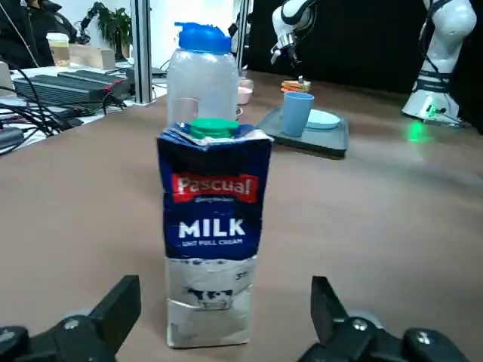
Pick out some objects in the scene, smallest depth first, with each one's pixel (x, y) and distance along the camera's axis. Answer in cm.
1. blue milk carton: [213, 172]; 18.0 cm
2. blue cup: [296, 107]; 74.6 cm
3. gray tray: [334, 142]; 77.6 cm
4. white plate: [318, 119]; 89.1 cm
5. cardboard box: [103, 59]; 139.2 cm

